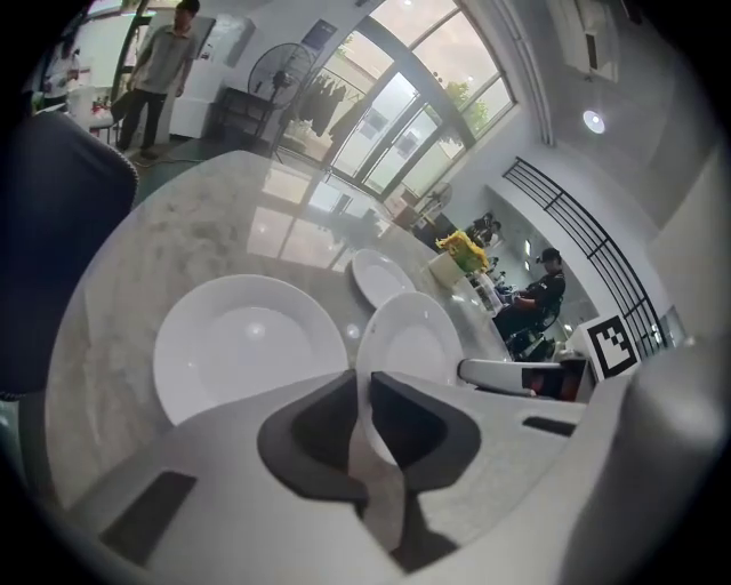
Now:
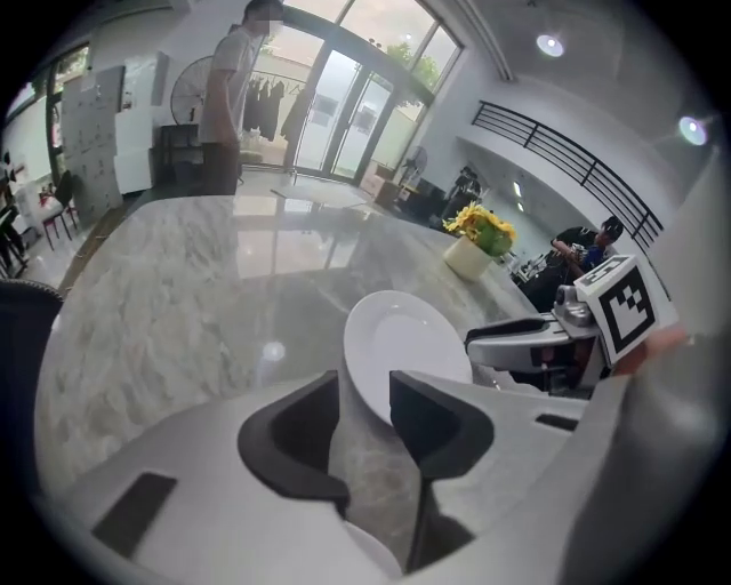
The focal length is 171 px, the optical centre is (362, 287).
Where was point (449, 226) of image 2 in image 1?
[439, 244]
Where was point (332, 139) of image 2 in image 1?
[372, 153]
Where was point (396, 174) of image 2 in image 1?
[420, 202]
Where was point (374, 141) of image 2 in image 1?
[409, 166]
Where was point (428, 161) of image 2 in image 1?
[452, 199]
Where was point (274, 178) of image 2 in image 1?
[310, 171]
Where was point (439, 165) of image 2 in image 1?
[461, 205]
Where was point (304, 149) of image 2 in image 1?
[345, 153]
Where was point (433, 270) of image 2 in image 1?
[417, 266]
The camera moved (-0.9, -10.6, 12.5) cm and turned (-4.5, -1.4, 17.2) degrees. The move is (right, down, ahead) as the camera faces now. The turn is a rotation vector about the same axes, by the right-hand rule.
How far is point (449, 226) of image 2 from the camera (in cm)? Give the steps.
In image 1: (439, 244)
Lens distortion: too large to triangulate
Estimated depth ~ 39.2 cm
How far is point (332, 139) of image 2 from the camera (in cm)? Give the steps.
In image 1: (372, 153)
Lens distortion: too large to triangulate
Estimated depth ~ 259.7 cm
